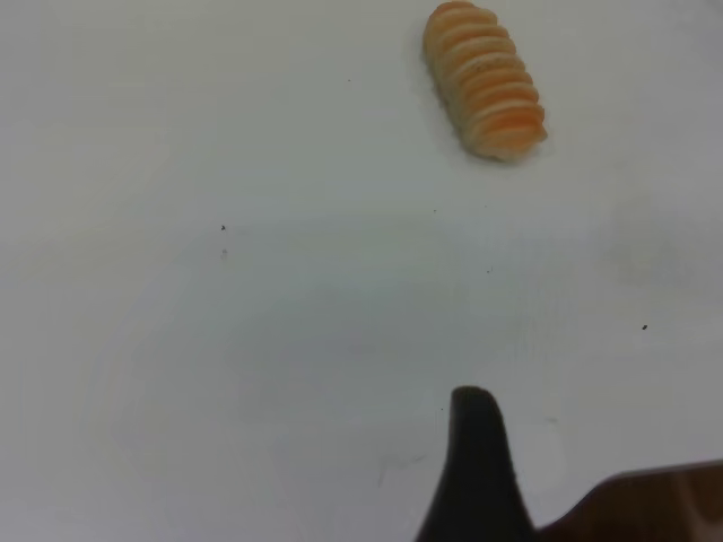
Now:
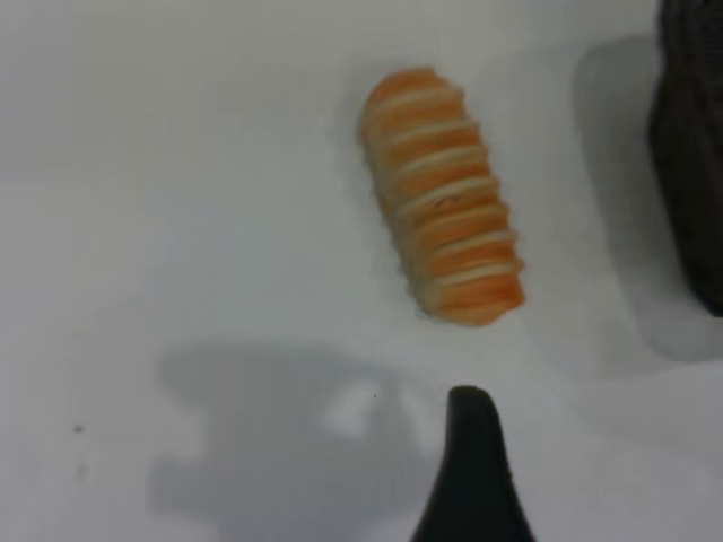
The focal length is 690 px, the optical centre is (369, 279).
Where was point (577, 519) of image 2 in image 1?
[603, 297]
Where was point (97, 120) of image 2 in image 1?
[244, 55]
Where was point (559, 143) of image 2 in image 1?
[572, 57]
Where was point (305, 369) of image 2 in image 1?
[381, 195]
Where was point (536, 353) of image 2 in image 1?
[561, 186]
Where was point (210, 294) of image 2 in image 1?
[314, 150]
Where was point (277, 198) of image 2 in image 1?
[362, 94]
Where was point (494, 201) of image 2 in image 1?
[518, 68]
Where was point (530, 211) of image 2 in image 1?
[552, 98]
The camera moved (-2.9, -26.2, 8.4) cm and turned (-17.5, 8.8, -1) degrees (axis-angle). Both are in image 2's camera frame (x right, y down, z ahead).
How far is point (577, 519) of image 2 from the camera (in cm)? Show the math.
Match in image 1: (603, 297)
Lens distortion: small
Corrected for the turn = (603, 297) rotated by (17.5, -8.8, 1) degrees = (497, 88)
Parallax in y = 88 - 519 = -431 px
Pixels from centre = 88 - 279 = -191 px
Depth = (focal length * move down - pixels from centre * move ahead) / parallax = (690 * (-26.2) - (-191) * 8.4) / (-431) = (-18078 - (-1604.4)) / (-431) = -16473.6 / (-431) = 38.2 cm
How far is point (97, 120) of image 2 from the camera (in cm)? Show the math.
Match in image 1: (244, 55)
Lens distortion: small
Corrected for the turn = (244, 55) rotated by (17.5, -8.8, 1) degrees = (104, -235)
Parallax in y = -235 - 120 = -355 px
Pixels from centre = -235 - 279 = -514 px
Depth = (focal length * move down - pixels from centre * move ahead) / parallax = (690 * (-26.2) - (-514) * 8.4) / (-355) = (-18078 - (-4317.6)) / (-355) = -13760.4 / (-355) = 38.8 cm
